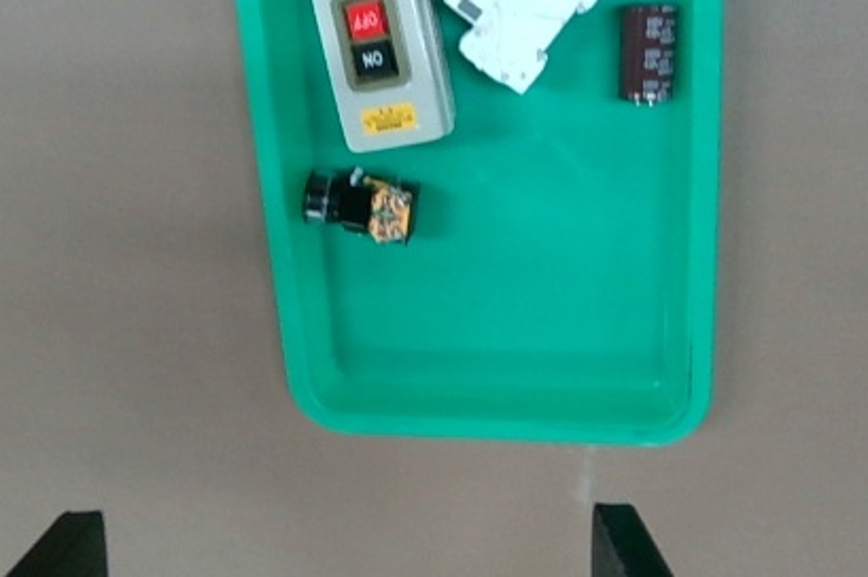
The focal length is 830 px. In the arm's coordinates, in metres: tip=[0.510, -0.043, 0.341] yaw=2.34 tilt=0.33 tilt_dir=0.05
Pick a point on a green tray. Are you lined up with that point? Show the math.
Green tray: at (569, 331)
Spot straight below the gripper: (515, 128)
Gap right in the image ≈ 0.037 m
Gap up in the image ≈ -0.129 m
Image right, in the arm's axes = (cos(yaw), sin(yaw)) = (cos(2.34), sin(2.34)) = (-0.696, 0.718)
Image up, in the arm's axes = (-sin(yaw), cos(yaw)) = (-0.718, -0.696)
Move = gap right × image right + gap up × image up = 0.037 × (-0.696, 0.718) + (-0.129) × (-0.718, -0.696) = (0.067, 0.116) m
Goal = tip + move = (0.510, -0.043) + (0.067, 0.116) = (0.577, 0.073) m
Length of the move = √(0.067² + 0.116²) = 0.134 m
Lined up (within 0.02 m)? 0.134 ≥ 0.02, so no
